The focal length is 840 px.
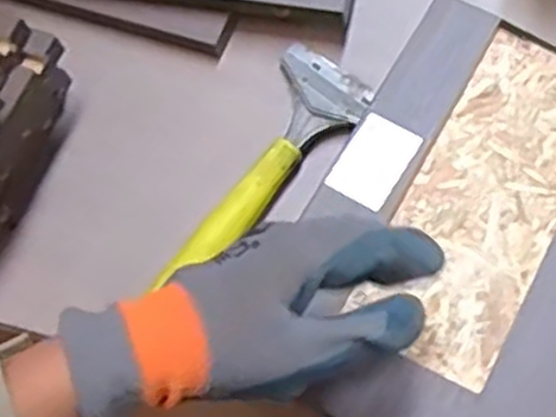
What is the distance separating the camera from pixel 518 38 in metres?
0.581

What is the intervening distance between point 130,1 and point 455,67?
24.1cm

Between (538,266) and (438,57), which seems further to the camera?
(438,57)

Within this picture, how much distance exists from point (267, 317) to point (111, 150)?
0.990ft

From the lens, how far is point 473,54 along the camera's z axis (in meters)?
0.578

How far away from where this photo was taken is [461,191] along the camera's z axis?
546mm

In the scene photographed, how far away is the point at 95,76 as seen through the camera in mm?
639

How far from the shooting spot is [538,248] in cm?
52.1

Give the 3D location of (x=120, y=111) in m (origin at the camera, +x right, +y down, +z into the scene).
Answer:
(-0.110, -0.071, 0.634)

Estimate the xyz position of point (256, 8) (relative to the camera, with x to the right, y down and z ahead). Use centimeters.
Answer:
(-1.5, -14.7, 62.5)

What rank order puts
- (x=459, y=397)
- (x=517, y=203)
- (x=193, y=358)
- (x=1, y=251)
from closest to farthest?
(x=193, y=358), (x=459, y=397), (x=517, y=203), (x=1, y=251)

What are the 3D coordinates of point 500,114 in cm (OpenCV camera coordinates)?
(15.4, -6.5, 56.4)

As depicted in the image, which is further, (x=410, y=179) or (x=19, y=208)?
(x=19, y=208)

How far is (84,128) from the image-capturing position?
633mm

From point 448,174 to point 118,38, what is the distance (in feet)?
0.857

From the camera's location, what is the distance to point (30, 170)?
0.625 metres

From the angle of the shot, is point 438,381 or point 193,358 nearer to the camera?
point 193,358

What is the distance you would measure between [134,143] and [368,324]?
0.316 m

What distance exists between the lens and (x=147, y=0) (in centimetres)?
63.4

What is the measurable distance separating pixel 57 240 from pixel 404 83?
0.257 m

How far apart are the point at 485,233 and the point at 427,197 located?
0.045 meters

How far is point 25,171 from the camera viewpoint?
2.037 feet

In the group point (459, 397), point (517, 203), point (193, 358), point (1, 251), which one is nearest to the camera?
point (193, 358)
